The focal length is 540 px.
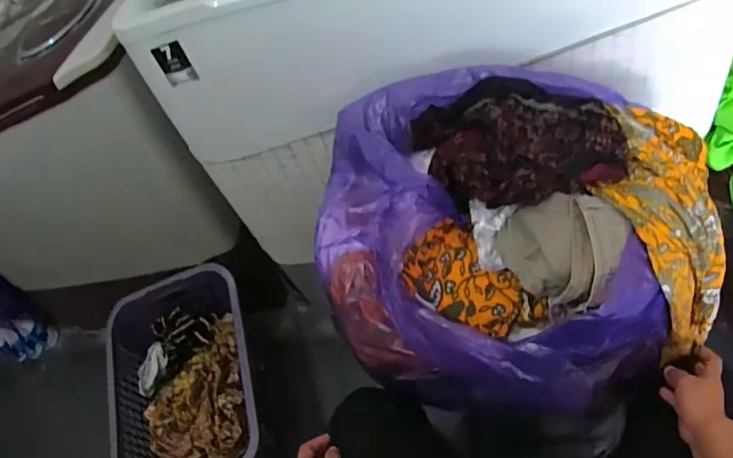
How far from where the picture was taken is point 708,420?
447 mm

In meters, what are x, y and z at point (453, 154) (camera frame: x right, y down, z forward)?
(0.100, -0.087, 0.612)

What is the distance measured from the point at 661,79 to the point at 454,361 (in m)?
0.55

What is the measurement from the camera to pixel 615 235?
20.03 inches

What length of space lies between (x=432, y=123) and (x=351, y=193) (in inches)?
5.69

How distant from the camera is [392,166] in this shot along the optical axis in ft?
1.99

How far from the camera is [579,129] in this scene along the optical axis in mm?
559

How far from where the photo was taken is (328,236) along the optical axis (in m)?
0.72

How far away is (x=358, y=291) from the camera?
0.67 metres

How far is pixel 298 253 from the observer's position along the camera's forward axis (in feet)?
3.74

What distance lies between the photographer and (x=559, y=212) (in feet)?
1.83

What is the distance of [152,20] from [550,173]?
593mm

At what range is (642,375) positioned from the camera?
0.65 meters

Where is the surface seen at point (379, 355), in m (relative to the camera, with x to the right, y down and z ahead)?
(0.014, 0.162, 0.680)

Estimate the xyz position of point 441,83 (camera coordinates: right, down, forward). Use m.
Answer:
(0.093, -0.189, 0.672)
